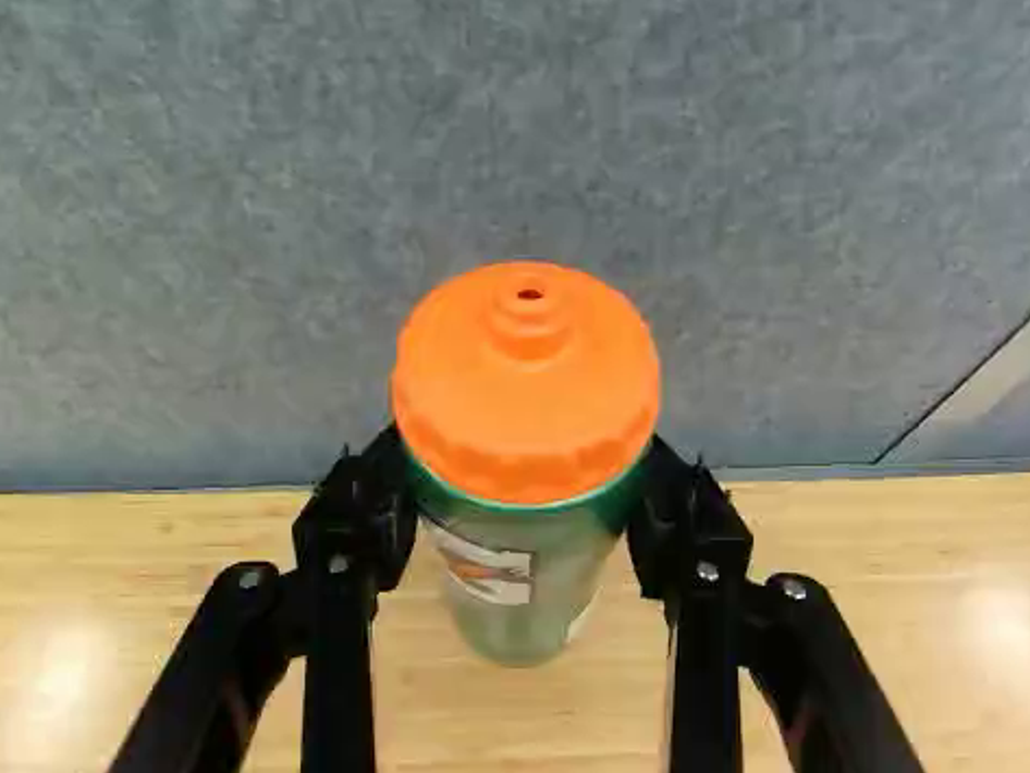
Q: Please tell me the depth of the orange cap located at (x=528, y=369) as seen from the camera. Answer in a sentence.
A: Measured from the camera, the orange cap located at (x=528, y=369) is 0.119 m away.
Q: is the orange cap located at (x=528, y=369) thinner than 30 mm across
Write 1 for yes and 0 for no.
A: 0
